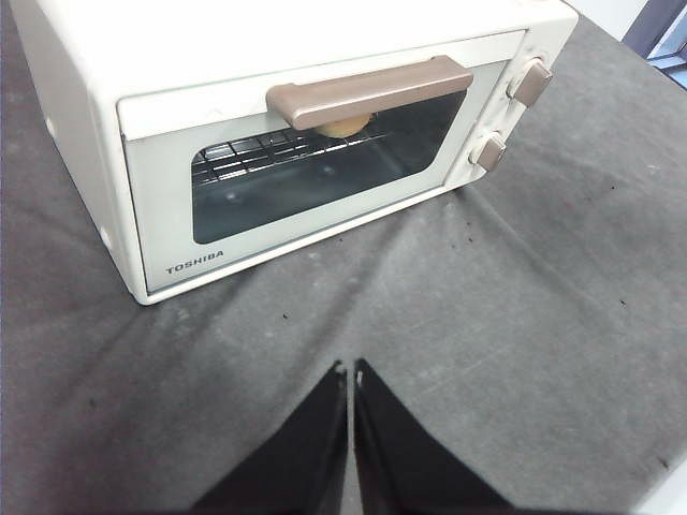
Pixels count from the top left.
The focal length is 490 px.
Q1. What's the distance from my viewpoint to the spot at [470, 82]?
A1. Approximately 0.324 meters.

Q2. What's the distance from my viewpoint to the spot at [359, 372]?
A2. Approximately 0.108 meters.

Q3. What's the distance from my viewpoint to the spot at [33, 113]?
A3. Approximately 0.473 meters.

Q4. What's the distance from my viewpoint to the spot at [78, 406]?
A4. Approximately 0.321 meters.

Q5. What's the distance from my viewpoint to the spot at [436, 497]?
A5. Approximately 0.067 meters.

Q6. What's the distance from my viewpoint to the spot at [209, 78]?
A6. Approximately 0.238 meters.

